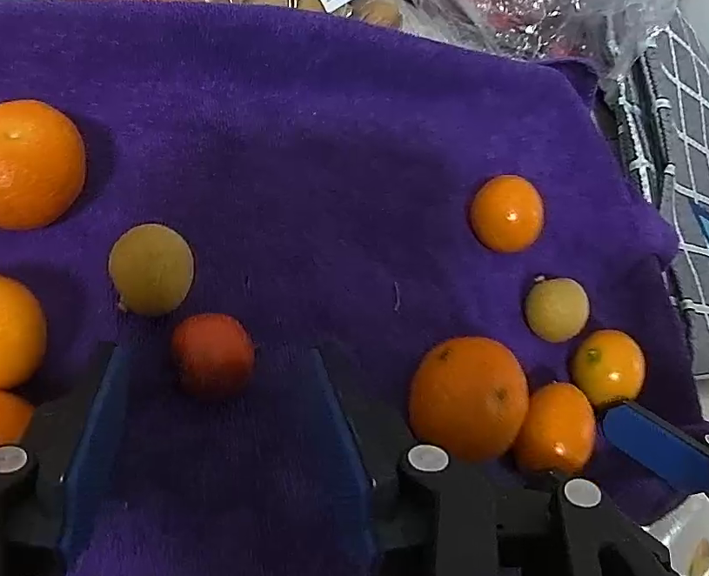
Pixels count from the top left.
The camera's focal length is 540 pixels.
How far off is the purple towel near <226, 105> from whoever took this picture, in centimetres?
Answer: Around 18.9 centimetres.
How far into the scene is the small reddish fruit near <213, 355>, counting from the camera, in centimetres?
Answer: It's roughly 13.8 centimetres from the lens.
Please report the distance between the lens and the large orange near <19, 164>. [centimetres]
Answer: Estimated at 12.1 centimetres.
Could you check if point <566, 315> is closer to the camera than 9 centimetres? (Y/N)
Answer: N
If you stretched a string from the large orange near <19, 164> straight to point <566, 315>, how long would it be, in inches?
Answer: 7.9 inches or so.
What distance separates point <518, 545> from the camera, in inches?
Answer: Maybe 3.0 inches.
